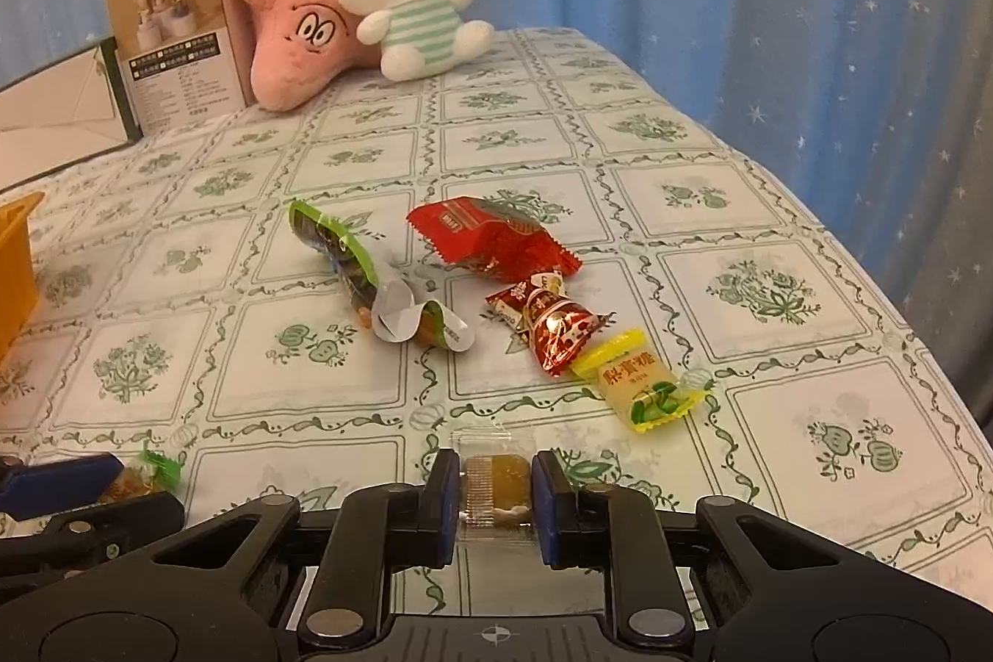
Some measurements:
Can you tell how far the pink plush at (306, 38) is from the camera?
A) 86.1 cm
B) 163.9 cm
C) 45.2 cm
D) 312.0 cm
C) 45.2 cm
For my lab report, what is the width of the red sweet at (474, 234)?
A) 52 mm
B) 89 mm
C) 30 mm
C) 30 mm
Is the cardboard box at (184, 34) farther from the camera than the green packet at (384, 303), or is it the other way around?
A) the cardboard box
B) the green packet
A) the cardboard box
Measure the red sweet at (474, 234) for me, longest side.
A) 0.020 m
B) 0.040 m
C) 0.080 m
C) 0.080 m
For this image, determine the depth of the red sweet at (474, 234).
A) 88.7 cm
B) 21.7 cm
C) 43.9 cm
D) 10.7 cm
B) 21.7 cm
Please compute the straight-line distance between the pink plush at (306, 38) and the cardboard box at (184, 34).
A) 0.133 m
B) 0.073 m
A) 0.133 m
